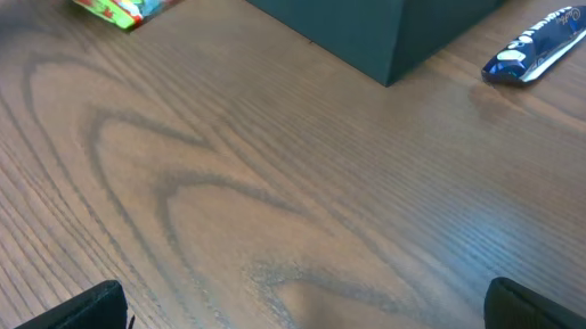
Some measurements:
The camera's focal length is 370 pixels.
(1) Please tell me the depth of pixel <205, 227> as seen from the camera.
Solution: ~23.2 cm.
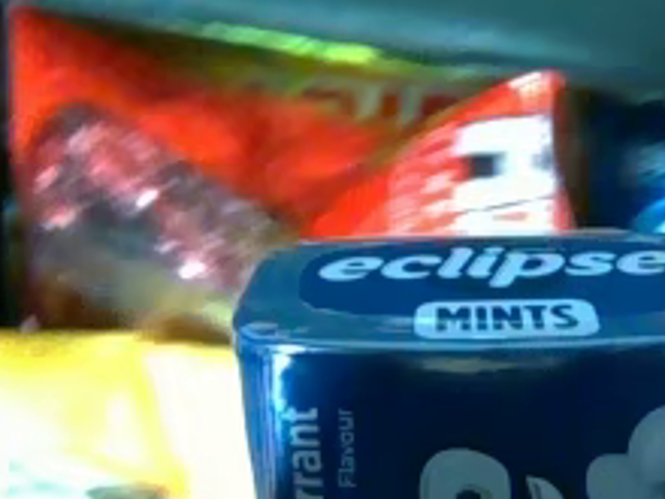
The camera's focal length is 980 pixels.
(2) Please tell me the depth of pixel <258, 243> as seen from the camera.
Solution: ~20.8 cm.
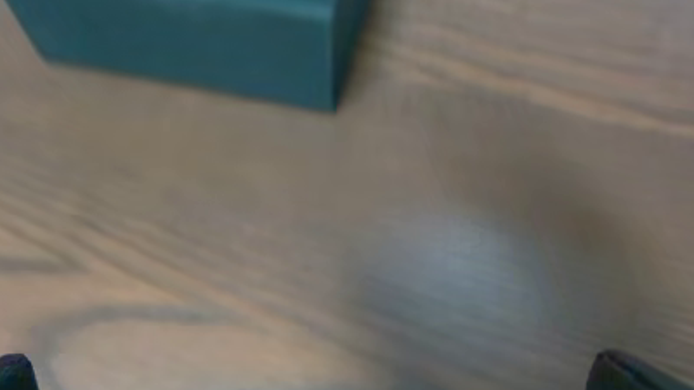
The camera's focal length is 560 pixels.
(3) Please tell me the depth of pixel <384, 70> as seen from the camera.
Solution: ~36.3 cm.
